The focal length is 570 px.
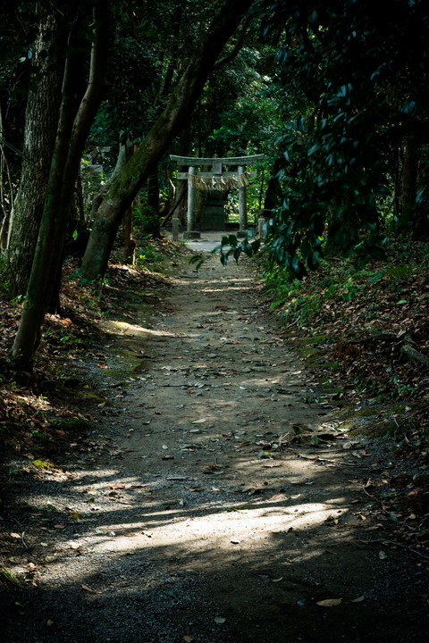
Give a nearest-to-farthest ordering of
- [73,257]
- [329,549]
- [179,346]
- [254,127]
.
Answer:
[329,549], [179,346], [73,257], [254,127]

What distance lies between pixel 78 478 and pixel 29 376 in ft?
5.30

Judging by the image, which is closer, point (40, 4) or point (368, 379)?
point (40, 4)

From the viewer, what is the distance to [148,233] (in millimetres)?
18750

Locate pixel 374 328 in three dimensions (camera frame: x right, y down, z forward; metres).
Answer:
(2.32, 0.10, 8.25)

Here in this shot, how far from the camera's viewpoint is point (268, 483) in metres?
4.95

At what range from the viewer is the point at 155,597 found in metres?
3.28

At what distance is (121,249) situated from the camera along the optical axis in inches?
610

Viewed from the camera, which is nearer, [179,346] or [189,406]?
[189,406]

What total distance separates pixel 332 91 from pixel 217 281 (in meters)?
12.7

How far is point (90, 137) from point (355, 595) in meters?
15.8

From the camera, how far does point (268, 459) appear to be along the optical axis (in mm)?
5453

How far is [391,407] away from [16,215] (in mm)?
6168

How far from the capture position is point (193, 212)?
78.1 ft

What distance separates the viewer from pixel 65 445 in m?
5.43

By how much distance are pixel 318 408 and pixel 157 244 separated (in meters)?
13.0

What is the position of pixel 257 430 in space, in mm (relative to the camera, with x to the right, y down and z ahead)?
(473, 1186, 6223)

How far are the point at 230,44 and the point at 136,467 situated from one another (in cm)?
1674

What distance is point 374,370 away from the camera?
23.2ft

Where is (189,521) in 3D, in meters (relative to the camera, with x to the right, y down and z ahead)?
(-0.18, 1.50, 4.28)

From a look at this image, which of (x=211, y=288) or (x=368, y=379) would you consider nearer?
(x=368, y=379)

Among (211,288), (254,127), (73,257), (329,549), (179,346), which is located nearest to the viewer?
(329,549)

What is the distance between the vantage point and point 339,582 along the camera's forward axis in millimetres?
3393
